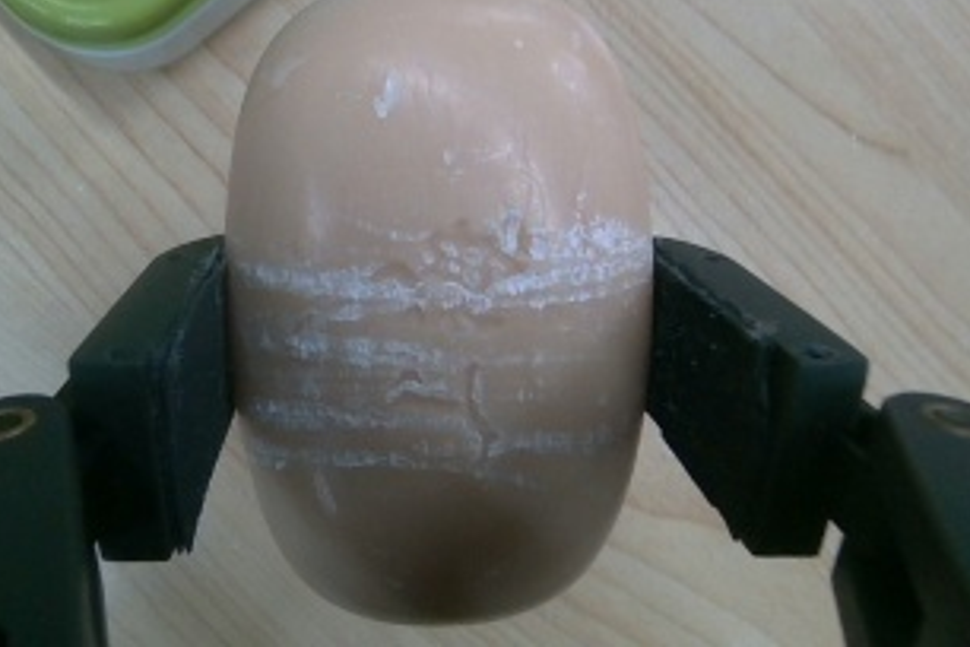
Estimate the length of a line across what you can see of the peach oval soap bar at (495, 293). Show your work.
True span ≈ 4.8 cm
Opposite edges: (232, 306), (647, 287)
Span in pixels = √((647 - 232)² + (306 - 287)²) = 415 px
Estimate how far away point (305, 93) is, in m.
0.073
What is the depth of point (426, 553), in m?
0.079
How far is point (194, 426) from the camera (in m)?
0.073
